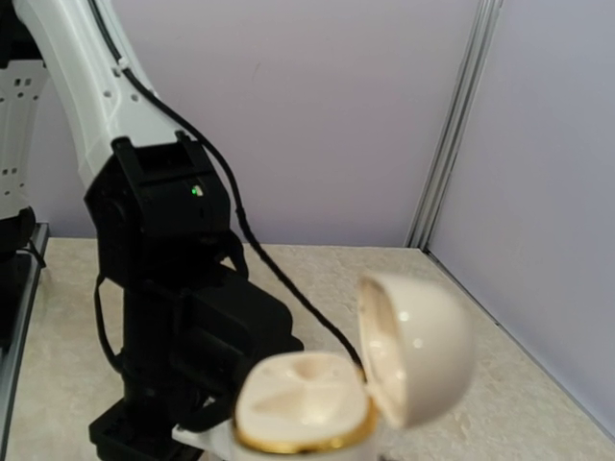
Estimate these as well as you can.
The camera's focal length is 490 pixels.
**Question:** which one is more distant the spot at (520, 233) or the spot at (234, 320)
Tell me briefly.
**Answer:** The spot at (520, 233).

**Question:** Which one is more distant from the lens: the spot at (76, 281) or the spot at (543, 164)? Answer in a sentence.
**Answer:** My answer is the spot at (543, 164).

**Question:** Please tell me the depth of the spot at (79, 431) as seen from the camera. In mm, please. Tell me briefly.
**Answer:** 433 mm or so.

**Question:** How far away does the spot at (350, 327) sit from the point where this was shot, in mm? Tell me briefly.
**Answer:** About 698 mm from the camera.

**Question:** Check whether the distance from the camera to the spot at (236, 39) exceeds 400 mm. (Y/N)
**Answer:** Y

